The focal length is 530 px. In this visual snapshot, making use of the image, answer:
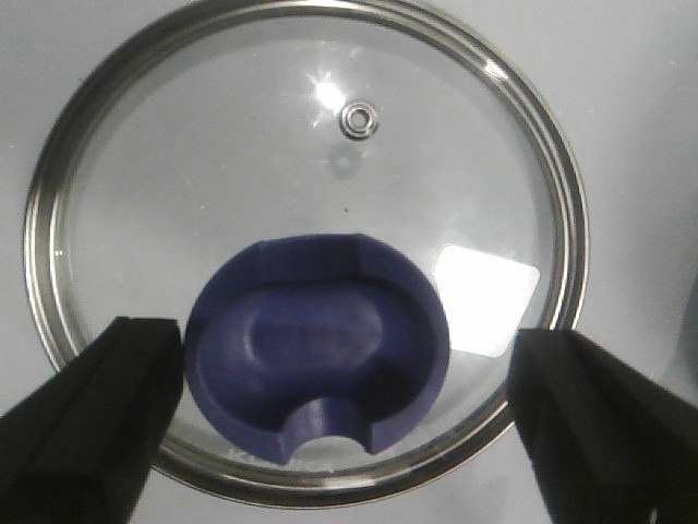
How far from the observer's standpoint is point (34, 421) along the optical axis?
76 mm

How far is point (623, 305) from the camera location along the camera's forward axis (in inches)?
7.52

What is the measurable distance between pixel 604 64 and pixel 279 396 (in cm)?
13.7

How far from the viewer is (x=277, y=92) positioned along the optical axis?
6.32 inches

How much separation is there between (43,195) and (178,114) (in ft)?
0.156

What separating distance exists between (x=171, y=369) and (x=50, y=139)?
0.096 m

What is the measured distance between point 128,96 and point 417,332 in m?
0.107

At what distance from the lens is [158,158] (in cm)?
16.3

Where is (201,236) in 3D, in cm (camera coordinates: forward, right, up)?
(17.1, -4.8, 0.0)

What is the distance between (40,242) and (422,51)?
13.0 centimetres

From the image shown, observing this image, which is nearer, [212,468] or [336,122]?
[336,122]

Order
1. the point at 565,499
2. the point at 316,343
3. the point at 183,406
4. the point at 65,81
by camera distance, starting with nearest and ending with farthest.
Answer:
the point at 565,499, the point at 316,343, the point at 65,81, the point at 183,406

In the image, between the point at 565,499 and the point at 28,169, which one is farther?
the point at 28,169

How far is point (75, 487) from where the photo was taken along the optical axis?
0.219 feet

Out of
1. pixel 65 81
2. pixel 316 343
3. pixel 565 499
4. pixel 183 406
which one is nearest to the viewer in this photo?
pixel 565 499

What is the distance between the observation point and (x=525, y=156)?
173 millimetres

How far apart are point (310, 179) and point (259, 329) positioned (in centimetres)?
5.9

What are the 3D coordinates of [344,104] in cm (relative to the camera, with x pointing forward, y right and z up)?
(16.3, -0.2, 4.1)

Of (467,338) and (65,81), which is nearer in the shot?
(65,81)

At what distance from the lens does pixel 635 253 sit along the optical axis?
7.30 inches

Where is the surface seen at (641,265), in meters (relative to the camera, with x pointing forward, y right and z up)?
(0.187, 0.101, -0.010)

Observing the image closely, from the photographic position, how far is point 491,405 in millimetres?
196

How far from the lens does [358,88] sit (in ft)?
0.533
